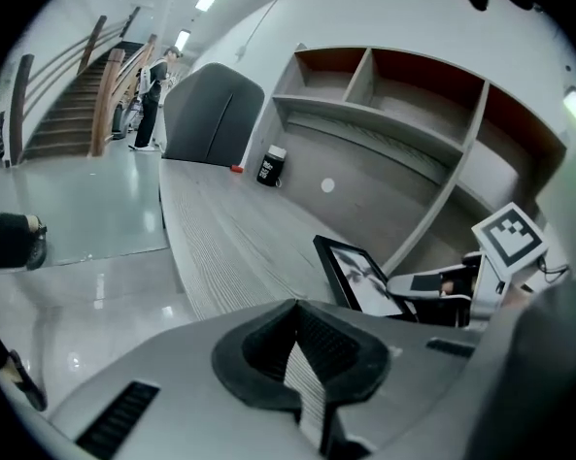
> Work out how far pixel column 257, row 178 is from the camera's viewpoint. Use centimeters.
58.1
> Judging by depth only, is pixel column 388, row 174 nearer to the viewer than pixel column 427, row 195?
no
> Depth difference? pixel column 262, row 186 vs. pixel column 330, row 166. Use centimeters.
8.3
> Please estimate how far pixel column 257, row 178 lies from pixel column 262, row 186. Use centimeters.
5.9
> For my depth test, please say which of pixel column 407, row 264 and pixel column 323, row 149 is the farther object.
pixel column 323, row 149
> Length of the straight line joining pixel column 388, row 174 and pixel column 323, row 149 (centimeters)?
23.7
